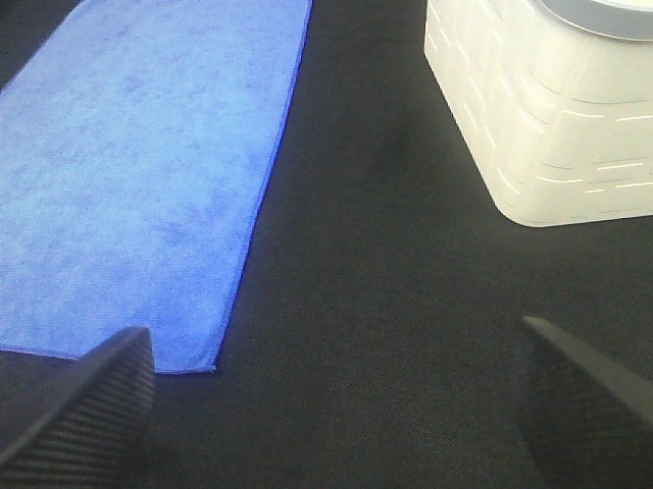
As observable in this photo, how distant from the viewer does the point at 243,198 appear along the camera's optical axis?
18.29 inches

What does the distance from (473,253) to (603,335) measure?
11.0 cm

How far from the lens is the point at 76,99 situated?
54.3 centimetres

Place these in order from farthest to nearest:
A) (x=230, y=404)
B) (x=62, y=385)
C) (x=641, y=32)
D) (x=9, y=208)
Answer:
(x=9, y=208), (x=230, y=404), (x=641, y=32), (x=62, y=385)

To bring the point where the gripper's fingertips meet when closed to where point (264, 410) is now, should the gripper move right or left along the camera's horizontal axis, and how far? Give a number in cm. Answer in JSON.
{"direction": "left", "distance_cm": 4.2}

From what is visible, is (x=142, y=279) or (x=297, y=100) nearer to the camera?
(x=142, y=279)

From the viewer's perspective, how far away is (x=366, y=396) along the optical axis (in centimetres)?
35.3

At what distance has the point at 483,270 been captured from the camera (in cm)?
41.6

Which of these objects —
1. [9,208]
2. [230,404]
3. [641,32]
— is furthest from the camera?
[9,208]

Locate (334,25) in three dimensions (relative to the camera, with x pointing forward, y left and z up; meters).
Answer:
(0.636, -0.009, 0.250)

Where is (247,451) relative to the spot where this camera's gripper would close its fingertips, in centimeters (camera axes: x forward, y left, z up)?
(21.2, 5.1, -11.4)

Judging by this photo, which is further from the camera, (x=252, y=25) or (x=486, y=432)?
(x=252, y=25)

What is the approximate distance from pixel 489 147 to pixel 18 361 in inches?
15.71

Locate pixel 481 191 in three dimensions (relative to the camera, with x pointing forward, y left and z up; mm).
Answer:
(469, -141, 33)

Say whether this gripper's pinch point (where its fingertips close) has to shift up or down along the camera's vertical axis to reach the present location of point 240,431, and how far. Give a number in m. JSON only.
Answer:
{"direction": "down", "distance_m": 0.104}

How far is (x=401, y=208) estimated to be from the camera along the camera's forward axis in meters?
0.458

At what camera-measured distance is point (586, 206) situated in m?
0.417

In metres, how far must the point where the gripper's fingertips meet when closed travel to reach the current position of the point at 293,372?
0.255

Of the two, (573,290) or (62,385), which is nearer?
(62,385)

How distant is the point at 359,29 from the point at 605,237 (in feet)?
1.235

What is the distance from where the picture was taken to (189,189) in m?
0.470

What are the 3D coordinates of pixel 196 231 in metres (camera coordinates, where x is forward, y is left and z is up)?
(0.440, 0.112, -0.004)

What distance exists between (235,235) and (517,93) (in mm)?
248

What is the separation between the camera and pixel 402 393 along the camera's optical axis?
354mm

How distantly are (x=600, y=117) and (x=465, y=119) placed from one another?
0.162m

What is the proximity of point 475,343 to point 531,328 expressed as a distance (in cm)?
28.3

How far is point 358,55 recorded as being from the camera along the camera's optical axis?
59.9cm
